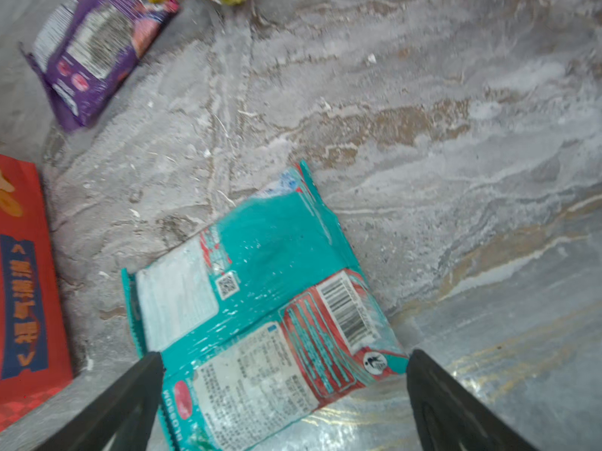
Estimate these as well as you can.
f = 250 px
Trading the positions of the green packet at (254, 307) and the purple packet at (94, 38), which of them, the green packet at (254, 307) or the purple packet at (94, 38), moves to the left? the green packet
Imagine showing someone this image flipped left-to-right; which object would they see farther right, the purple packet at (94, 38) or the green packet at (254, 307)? the purple packet
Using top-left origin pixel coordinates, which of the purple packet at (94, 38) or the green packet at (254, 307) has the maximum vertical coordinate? the green packet
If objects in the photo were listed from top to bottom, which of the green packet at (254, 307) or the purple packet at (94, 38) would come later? the green packet
